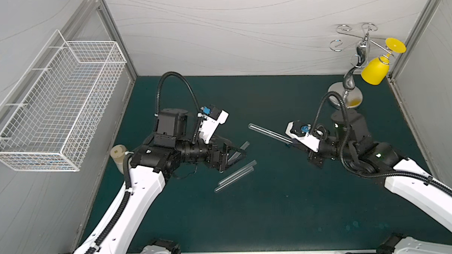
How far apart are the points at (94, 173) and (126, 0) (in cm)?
61.8
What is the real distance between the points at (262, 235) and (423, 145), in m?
0.727
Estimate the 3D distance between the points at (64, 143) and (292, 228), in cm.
64.6
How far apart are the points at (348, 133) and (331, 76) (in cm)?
73.4
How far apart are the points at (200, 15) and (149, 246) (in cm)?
77.1
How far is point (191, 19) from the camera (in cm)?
105.4
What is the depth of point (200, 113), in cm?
65.6
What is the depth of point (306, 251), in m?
0.783
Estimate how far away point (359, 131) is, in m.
0.593
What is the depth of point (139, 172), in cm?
51.9
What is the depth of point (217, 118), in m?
0.676
